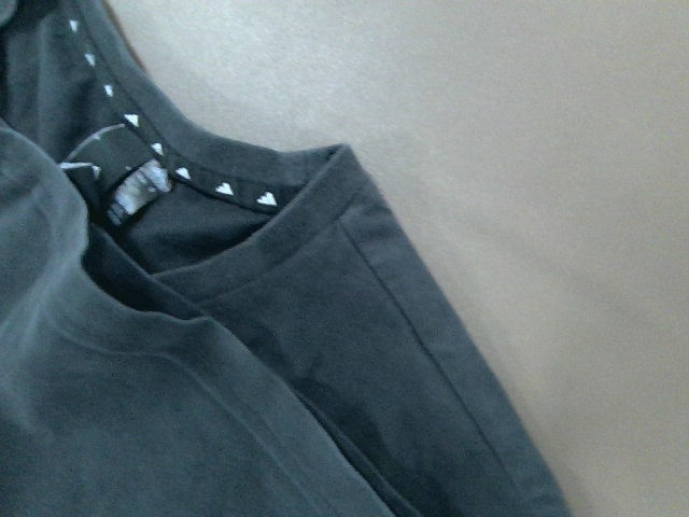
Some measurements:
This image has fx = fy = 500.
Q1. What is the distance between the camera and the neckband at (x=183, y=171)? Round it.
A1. about 8 inches

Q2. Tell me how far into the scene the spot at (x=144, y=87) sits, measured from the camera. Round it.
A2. about 8 inches

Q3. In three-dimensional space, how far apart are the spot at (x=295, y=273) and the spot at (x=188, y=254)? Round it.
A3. about 2 inches

